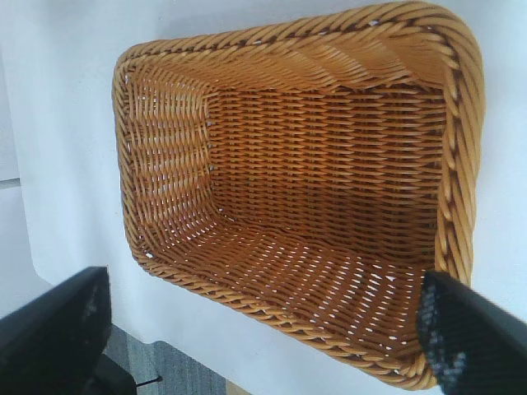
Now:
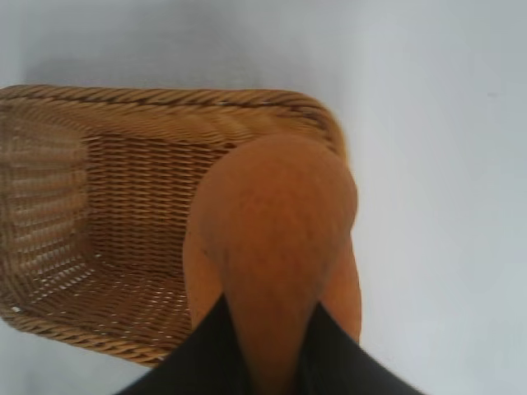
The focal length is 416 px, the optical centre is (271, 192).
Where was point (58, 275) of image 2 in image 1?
[185, 226]
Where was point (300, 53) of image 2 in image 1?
out of view
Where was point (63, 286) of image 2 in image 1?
[189, 237]
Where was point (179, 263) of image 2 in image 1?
[291, 219]
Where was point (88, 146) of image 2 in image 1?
[208, 103]
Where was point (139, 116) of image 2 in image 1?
[243, 62]
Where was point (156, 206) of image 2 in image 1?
[269, 160]
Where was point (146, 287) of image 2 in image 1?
[259, 241]
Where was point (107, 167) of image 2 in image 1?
[225, 123]
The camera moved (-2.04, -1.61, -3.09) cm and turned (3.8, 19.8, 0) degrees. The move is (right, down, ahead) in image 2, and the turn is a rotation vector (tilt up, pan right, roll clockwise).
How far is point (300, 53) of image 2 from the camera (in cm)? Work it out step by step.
Match in image 1: out of view, so can't triangulate
Depth ≈ 32.1 cm
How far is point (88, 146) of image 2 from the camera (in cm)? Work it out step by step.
Match in image 1: (208, 103)
Lens distortion: small
With the camera's turn undone = (208, 103) rotated by (-3.8, -19.8, 0) degrees = (48, 123)
Parallax in x = 48 - 88 = -40 px
Pixels from centre = 48 - 271 = -223 px
Depth = (focal length × move right - pixels from centre × move ahead) / parallax = (416 × (-2.04) - (-223) × (-3.09)) / (-40) = (-848.64 - 689.07) / (-40) = -1537.71 / (-40) = 38.4 cm
